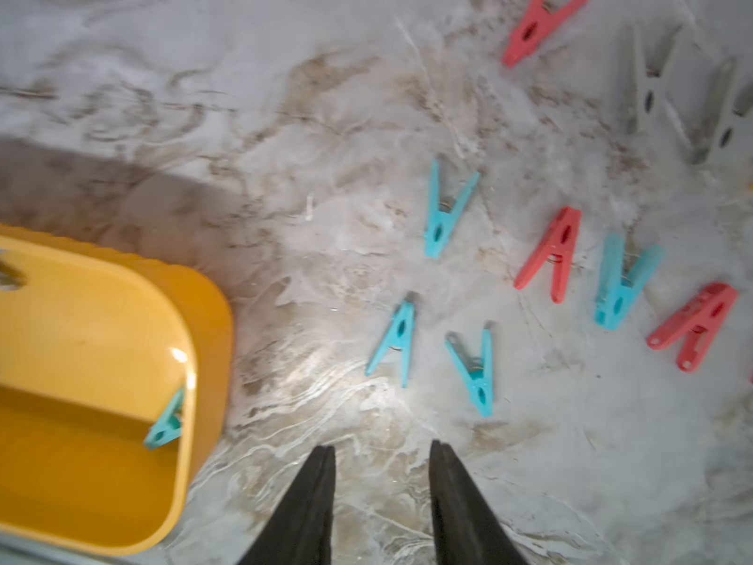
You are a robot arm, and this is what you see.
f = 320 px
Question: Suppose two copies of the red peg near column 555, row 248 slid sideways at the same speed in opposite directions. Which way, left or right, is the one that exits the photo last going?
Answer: left

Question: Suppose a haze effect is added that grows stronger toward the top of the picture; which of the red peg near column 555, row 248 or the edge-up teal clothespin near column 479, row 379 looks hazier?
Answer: the red peg

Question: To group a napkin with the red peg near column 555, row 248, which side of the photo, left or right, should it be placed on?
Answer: right

